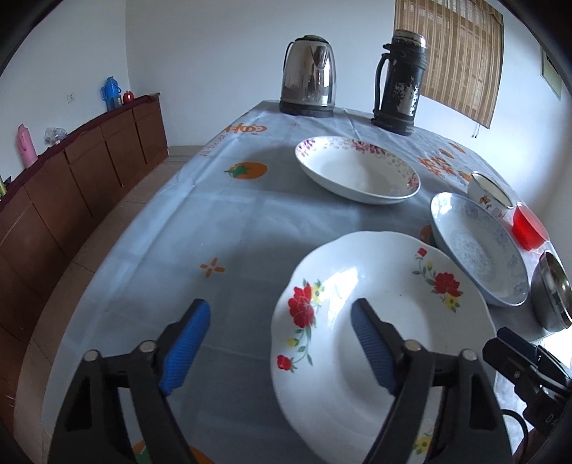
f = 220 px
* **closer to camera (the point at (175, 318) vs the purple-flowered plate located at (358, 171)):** point at (175, 318)
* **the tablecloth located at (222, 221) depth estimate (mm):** 213
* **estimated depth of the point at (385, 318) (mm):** 143
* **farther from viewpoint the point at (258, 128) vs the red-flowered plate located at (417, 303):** point at (258, 128)
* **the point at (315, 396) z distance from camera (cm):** 9.6
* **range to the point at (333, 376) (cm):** 11.5
